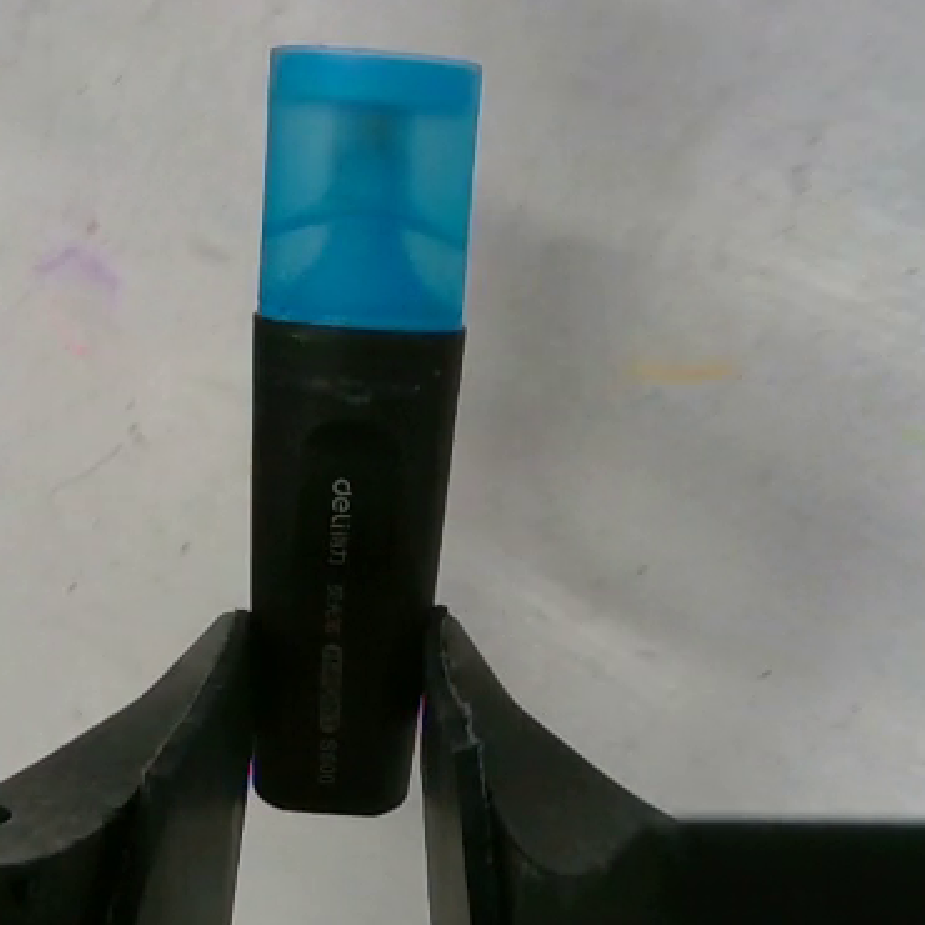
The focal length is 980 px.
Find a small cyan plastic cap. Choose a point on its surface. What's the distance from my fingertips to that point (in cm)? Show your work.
Where the fingertips would meet: pixel (341, 639), depth ≈ 14.9 cm
Small cyan plastic cap: pixel (368, 128), depth ≈ 11.5 cm
Forward = object depth - fingertip depth = 11.5 - 14.9 = -3.4 cm
Right of the fingertips ≈ 0.5 cm
Down from the fingertips ≈ -6.4 cm
Straight-line distance = √(forward² + right² + down²) = √((-3.4)² + 0.5² + (-6.4)²) = 7.3 cm
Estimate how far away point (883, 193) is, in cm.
19.1
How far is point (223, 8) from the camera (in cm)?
23.7
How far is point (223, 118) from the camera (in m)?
0.24
